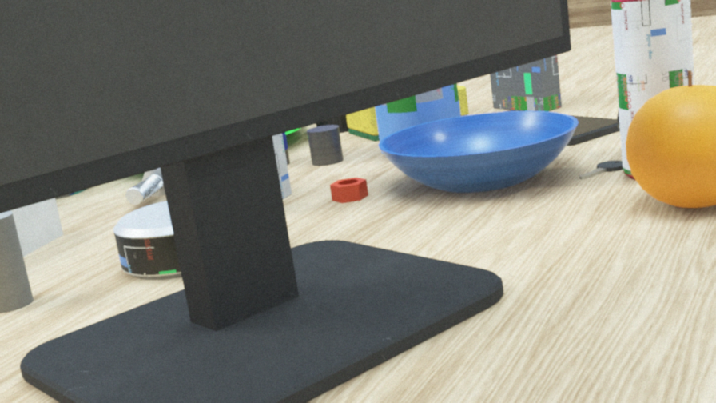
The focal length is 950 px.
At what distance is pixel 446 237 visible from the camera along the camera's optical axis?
0.62 metres

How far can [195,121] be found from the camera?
459mm

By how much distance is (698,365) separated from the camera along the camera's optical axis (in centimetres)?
40.2

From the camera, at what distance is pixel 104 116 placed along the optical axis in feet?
1.40

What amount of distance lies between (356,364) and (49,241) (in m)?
0.41

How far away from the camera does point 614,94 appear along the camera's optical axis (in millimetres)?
1035

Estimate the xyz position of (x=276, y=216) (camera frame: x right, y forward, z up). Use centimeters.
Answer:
(-4.4, 50.9, -0.8)

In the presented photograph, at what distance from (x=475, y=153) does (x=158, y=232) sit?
22.7 cm

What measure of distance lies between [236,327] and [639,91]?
1.123 ft

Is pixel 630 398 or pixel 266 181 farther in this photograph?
pixel 266 181

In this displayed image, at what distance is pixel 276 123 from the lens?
49.1 cm

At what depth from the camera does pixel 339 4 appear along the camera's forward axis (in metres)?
0.51

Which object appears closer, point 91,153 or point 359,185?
point 91,153

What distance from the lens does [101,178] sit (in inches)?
16.92

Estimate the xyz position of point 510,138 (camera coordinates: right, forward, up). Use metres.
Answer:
(0.129, 0.801, 0.053)

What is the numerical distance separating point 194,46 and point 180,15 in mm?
16

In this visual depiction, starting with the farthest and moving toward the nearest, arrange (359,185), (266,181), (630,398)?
1. (359,185)
2. (266,181)
3. (630,398)

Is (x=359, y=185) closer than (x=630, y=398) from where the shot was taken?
No

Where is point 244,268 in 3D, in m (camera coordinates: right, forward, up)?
(-0.060, 0.498, -0.035)

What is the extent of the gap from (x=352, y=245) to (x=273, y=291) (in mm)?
102

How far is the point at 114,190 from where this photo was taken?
0.92 m

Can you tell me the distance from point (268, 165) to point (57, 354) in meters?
0.15

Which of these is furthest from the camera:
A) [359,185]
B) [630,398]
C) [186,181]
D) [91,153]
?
[359,185]
